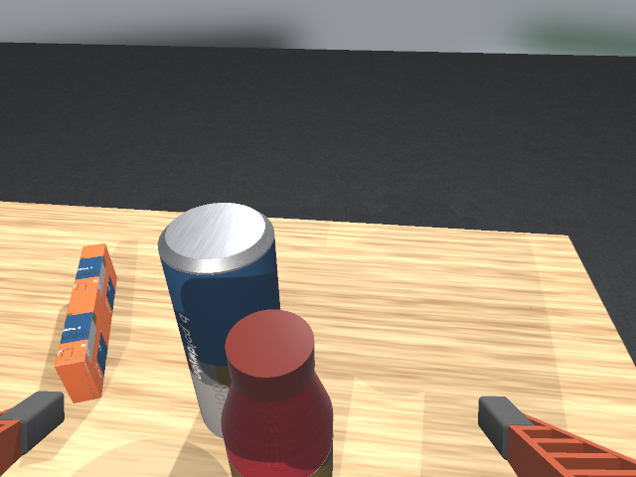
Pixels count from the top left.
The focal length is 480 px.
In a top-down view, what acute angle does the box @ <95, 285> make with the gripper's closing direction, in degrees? 76°
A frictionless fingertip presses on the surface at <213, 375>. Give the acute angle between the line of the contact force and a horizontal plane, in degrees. 0°
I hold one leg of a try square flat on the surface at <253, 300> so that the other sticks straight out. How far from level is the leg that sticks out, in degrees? 0°
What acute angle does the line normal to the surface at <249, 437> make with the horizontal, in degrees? 18°
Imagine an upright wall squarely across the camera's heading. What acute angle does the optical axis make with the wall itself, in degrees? 54°
